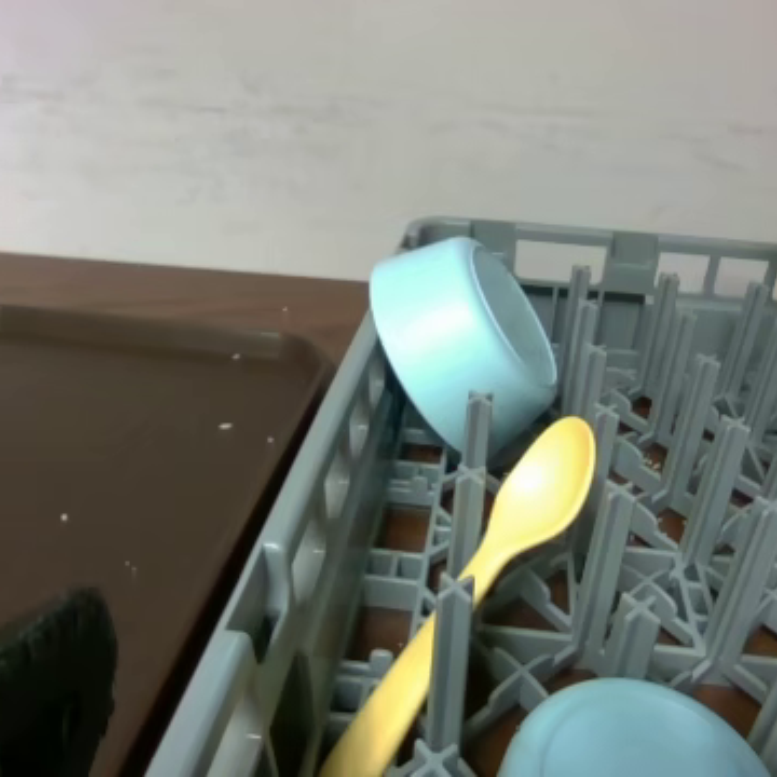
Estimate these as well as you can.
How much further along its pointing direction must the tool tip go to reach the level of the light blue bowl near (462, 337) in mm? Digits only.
226
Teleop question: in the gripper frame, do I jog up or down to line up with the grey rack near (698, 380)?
down
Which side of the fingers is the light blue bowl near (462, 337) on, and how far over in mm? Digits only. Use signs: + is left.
-7
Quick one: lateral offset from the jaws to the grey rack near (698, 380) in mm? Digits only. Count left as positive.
-121
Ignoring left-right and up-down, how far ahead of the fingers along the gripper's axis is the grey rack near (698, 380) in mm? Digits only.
238
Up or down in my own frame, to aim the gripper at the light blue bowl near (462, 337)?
down
